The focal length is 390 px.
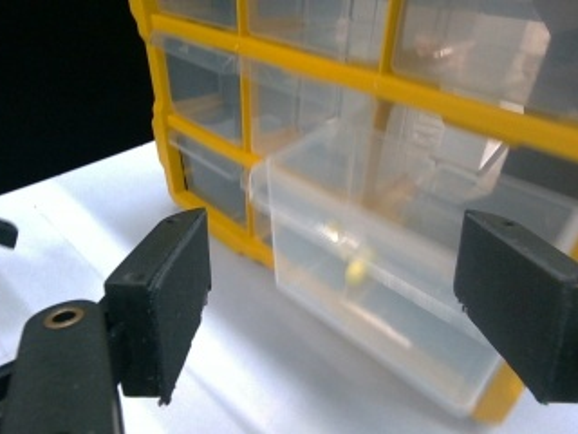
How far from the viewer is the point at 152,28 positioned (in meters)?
0.35

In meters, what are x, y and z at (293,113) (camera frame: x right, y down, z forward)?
(0.003, -0.076, 0.287)

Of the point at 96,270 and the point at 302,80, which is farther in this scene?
the point at 96,270

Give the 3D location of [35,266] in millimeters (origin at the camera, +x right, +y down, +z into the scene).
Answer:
(-253, 50, 394)

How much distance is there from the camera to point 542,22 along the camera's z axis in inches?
6.43

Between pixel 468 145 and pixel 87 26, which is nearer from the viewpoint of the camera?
pixel 468 145

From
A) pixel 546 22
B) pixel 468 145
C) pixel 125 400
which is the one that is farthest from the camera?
pixel 125 400

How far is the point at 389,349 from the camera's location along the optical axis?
0.18 metres

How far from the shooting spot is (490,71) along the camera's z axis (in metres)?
0.18

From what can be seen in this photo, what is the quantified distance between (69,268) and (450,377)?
0.37 meters

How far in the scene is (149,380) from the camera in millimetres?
72

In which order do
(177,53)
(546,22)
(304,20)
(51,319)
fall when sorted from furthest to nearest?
(177,53), (304,20), (546,22), (51,319)

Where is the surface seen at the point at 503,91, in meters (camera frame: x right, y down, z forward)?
(0.101, -0.059, 0.183)

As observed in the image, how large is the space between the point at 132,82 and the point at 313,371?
103.9cm

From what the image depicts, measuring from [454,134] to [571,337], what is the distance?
0.15 meters

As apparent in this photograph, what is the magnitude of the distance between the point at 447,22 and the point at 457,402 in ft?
0.58

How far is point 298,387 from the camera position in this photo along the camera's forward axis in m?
0.30

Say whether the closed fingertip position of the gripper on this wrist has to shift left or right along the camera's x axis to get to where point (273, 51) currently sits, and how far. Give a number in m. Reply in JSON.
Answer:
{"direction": "left", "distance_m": 0.022}

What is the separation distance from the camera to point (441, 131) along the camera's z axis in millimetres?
209

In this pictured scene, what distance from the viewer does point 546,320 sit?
71mm

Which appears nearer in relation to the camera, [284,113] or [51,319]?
[51,319]

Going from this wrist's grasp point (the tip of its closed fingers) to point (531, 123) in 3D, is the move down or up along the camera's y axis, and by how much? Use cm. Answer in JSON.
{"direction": "up", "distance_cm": 4.8}

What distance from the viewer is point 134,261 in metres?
0.07

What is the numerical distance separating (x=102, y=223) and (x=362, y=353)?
0.32 metres

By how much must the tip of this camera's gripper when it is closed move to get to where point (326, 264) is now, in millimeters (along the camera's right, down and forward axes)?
(6, 16, 75)

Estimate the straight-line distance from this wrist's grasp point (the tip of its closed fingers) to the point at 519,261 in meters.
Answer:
0.05

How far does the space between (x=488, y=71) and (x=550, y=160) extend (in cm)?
5.1
